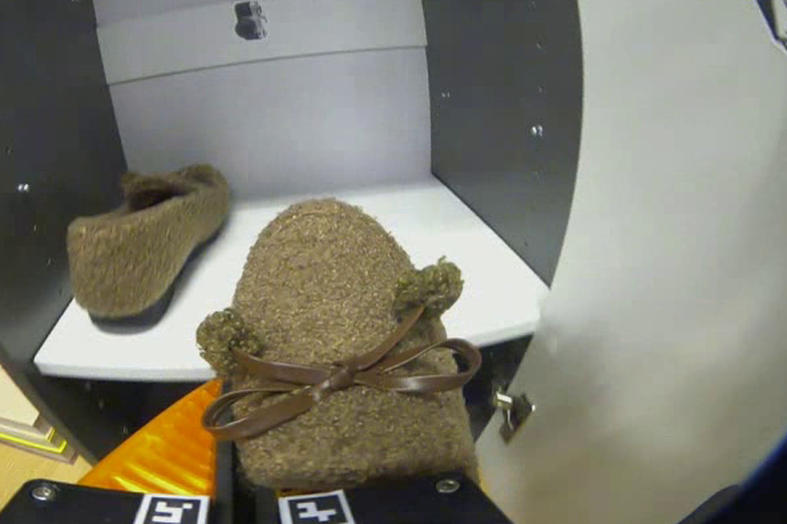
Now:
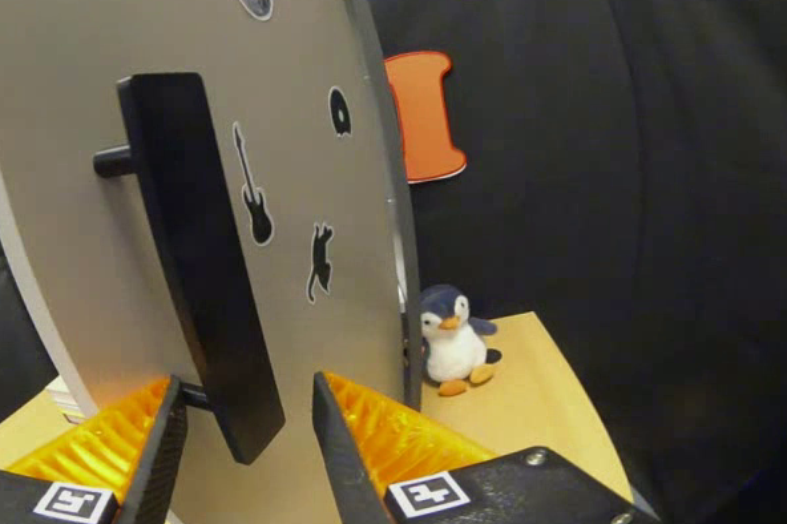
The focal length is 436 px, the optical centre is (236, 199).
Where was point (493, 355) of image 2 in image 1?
hidden
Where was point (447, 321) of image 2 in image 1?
hidden
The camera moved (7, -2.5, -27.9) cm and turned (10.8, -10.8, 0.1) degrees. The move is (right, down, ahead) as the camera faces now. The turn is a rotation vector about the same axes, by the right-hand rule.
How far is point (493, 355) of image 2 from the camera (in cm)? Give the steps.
In image 1: hidden, so can't triangulate
Depth ~ 71.1 cm
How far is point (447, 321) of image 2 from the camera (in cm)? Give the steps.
In image 1: hidden, so can't triangulate
Depth ~ 70.9 cm
